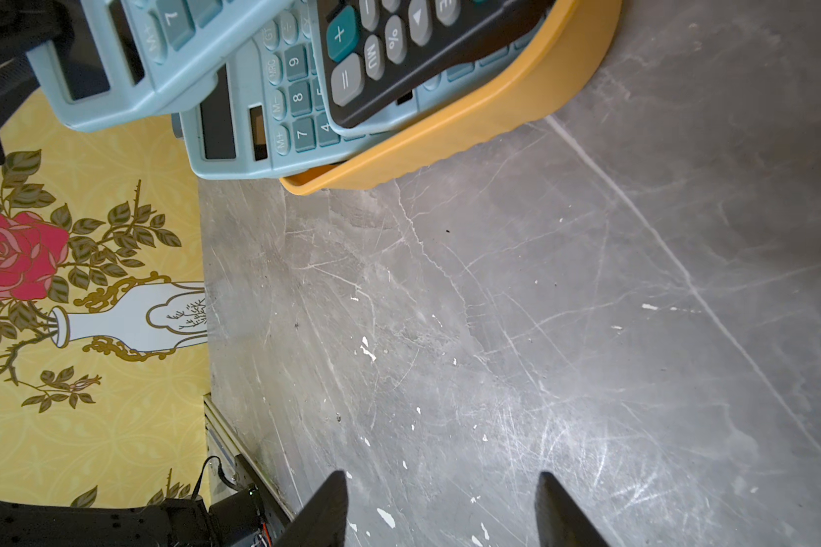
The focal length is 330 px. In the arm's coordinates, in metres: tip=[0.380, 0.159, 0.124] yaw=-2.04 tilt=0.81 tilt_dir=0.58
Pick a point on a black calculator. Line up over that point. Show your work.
Black calculator: at (391, 44)
Going straight down, the gripper lands at: (584, 381)
Error right in the picture ≈ -0.063 m
Error up in the picture ≈ 0.152 m
Picture right, in the arm's axes = (cos(yaw), sin(yaw)) = (cos(-2.04), sin(-2.04)) = (-0.452, -0.892)
Picture up, in the arm's axes = (-sin(yaw), cos(yaw)) = (0.892, -0.452)
Move = error right * picture right + error up * picture up = -0.063 * (-0.452, -0.892) + 0.152 * (0.892, -0.452) = (0.164, -0.013) m
Target = tip + move = (0.380, 0.159) + (0.164, -0.013) = (0.544, 0.146) m
Distance to move = sqrt(0.164^2 + (-0.013)^2) = 0.165 m
Already lined up (within 0.02 m)? 0.165 >= 0.02, so no
